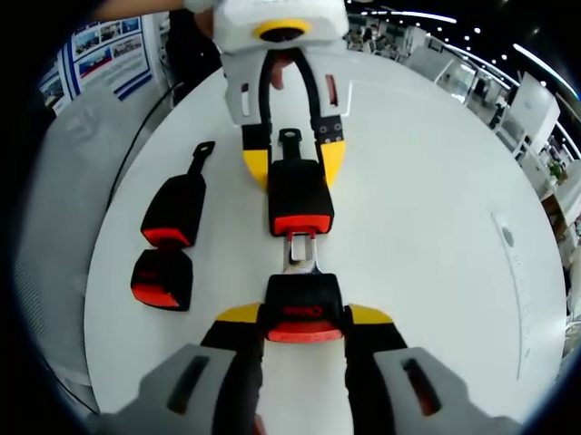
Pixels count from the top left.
Tell me the depth offset from the spot at pixel (x=266, y=108) to the spot at pixel (x=169, y=169). (Unit: mm) Answer: Close to 75 mm.
Which lies at the greater depth: the spot at pixel (x=388, y=330) or the spot at pixel (x=351, y=163)? Answer: That's the spot at pixel (x=351, y=163).
Checking: how far is the spot at pixel (x=185, y=151) from my camera right now in mm? Answer: Estimated at 226 mm.
What depth would a depth sensor at the camera report for the spot at pixel (x=336, y=135) in mm? Answer: 142 mm.
